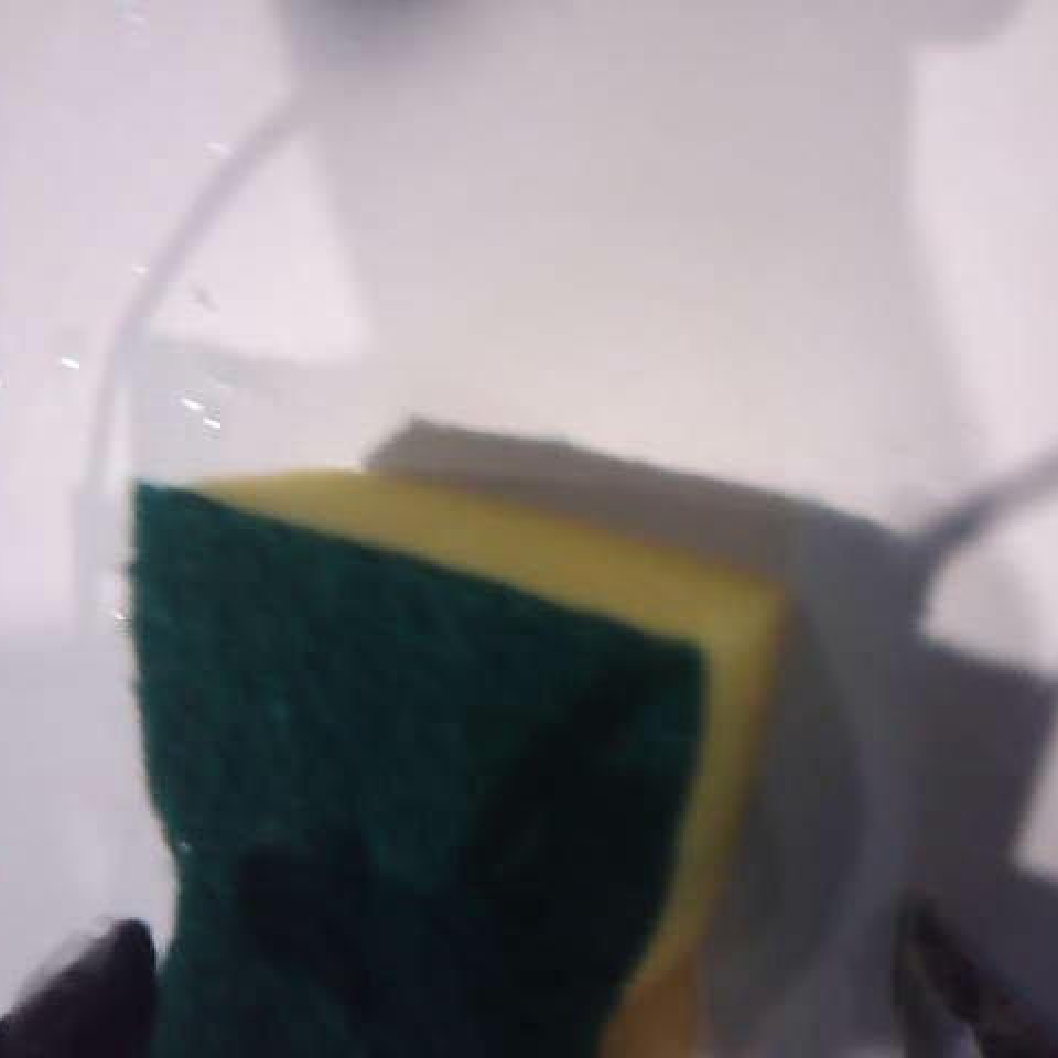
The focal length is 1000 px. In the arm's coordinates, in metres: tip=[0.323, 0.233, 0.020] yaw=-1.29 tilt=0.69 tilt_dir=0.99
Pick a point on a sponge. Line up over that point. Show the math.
Sponge: at (435, 750)
Going straight down, the gripper lands at: (527, 916)
Gap right in the picture ≈ -0.002 m
Gap up in the picture ≈ 0.018 m
Picture right, in the arm's axes = (cos(yaw), sin(yaw)) = (cos(-1.29), sin(-1.29)) = (0.277, -0.961)
Picture up, in the arm's axes = (-sin(yaw), cos(yaw)) = (0.961, 0.277)
Move = gap right × picture right + gap up × picture up = -0.002 × (0.277, -0.961) + 0.018 × (0.961, 0.277) = (0.017, 0.007) m
Target = tip + move = (0.323, 0.233) + (0.017, 0.007) = (0.340, 0.240) m
Length of the move = √(0.017² + 0.007²) = 0.018 m
Lined up before the move (within 0.02 m)? 0.018 < 0.02, so yes
